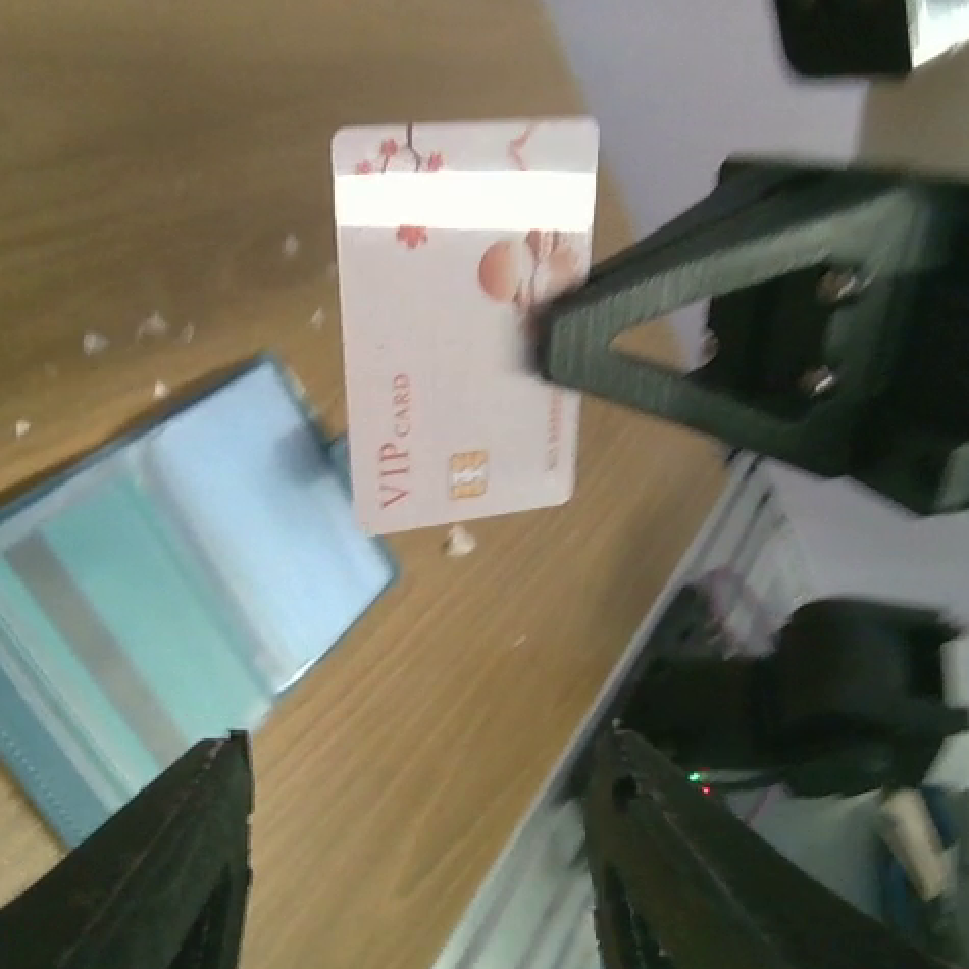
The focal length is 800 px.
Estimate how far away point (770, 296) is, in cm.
18.6
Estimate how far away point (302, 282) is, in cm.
33.0
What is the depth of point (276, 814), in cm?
26.9
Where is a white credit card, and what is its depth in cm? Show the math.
Position in the image: (468, 327)
Edges: (463, 123), (481, 516)
Size in pixels = sqrt((481 - 463)^2 + (516 - 123)^2) = 393 px
Actual size ≈ 8.3 cm
Depth = focal length * actual size / size in pixels = 800 * 8.3 / 393 = 16.9 cm
